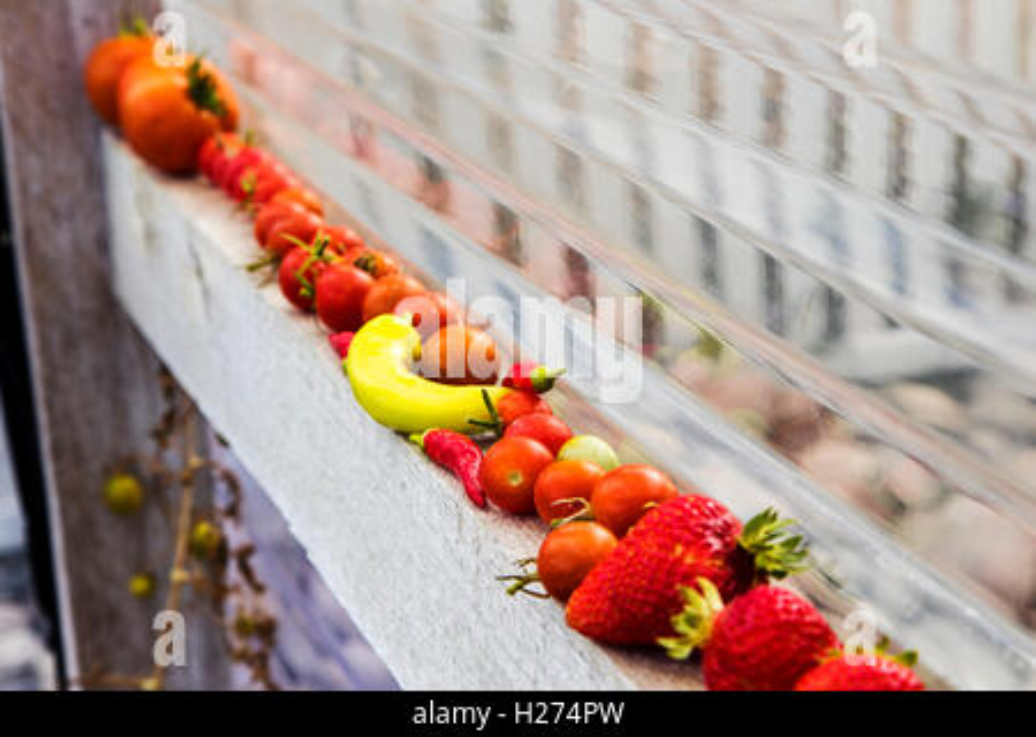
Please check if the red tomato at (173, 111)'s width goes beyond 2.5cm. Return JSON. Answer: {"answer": true}
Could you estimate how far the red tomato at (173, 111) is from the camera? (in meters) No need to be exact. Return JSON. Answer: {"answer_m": 0.84}
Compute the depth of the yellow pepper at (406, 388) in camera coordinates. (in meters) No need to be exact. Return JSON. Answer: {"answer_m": 0.62}
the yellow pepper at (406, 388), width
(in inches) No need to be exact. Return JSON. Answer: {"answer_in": 1}
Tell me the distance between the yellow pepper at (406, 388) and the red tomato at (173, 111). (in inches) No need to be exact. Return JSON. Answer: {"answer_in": 11}
